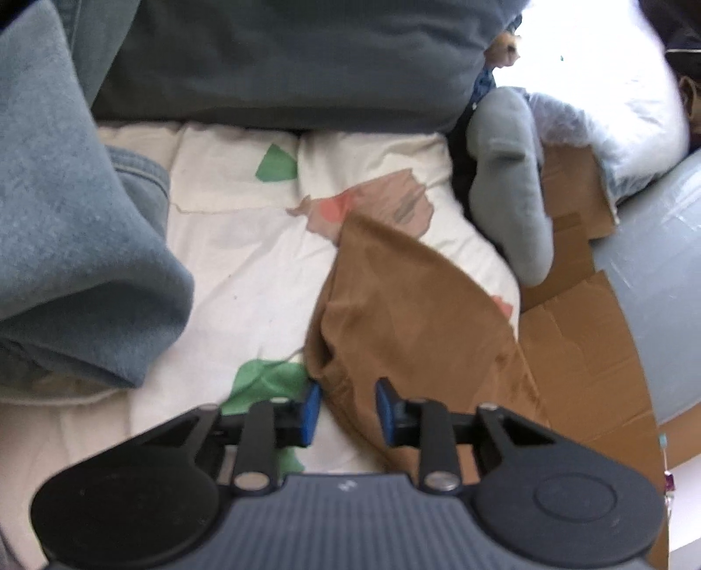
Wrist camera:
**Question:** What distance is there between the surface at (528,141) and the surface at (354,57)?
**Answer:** They're about 0.221 metres apart.

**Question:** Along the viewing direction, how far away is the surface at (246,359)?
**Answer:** Roughly 0.137 metres.

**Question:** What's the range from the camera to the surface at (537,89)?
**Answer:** Roughly 0.378 metres.

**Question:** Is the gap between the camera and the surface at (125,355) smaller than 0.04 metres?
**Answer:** No

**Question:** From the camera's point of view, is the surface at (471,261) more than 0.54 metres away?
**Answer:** No

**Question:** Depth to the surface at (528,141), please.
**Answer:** The surface at (528,141) sits about 0.294 metres away.

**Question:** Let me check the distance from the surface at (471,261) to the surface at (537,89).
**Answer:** approx 0.378 metres

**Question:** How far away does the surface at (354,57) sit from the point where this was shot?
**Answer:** Roughly 0.205 metres from the viewpoint.

